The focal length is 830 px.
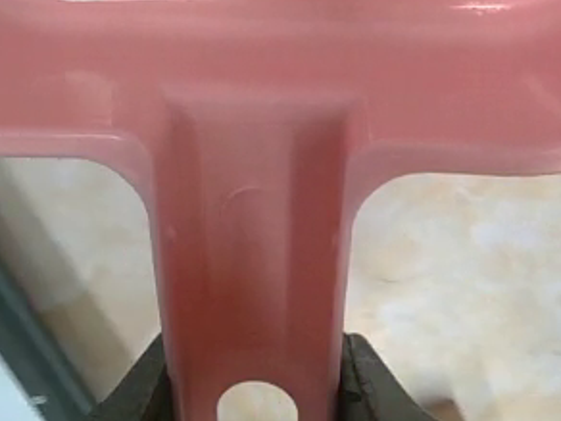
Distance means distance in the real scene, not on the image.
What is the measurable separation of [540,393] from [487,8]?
16.0 cm

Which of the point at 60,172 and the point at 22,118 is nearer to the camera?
the point at 22,118

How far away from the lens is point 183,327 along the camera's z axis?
119 mm

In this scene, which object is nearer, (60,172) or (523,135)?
(523,135)

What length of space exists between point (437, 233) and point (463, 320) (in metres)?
0.027

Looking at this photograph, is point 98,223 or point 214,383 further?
point 98,223

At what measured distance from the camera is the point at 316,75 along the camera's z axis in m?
0.113

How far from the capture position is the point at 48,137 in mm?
102

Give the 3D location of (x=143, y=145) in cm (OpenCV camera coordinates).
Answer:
(-1.7, -0.8, 10.3)

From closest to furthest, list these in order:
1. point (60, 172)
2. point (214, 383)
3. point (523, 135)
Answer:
point (523, 135), point (214, 383), point (60, 172)

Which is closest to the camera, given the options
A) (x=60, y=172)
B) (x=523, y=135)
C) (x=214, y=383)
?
(x=523, y=135)

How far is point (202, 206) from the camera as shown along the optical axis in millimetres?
113

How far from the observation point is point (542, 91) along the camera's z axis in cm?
10.9

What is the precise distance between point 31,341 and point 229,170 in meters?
0.139

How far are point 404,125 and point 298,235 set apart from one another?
2.1cm

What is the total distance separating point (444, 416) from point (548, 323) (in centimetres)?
4.1

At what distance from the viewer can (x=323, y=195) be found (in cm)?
11.3

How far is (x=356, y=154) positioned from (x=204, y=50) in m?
0.028

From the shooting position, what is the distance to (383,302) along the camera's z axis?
0.805 feet

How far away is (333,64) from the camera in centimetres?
11.6

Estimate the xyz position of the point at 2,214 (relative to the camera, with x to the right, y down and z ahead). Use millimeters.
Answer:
(-82, 1, 242)

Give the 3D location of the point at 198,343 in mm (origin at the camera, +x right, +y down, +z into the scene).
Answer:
(-12, 19, 120)

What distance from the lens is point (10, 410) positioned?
0.230 metres
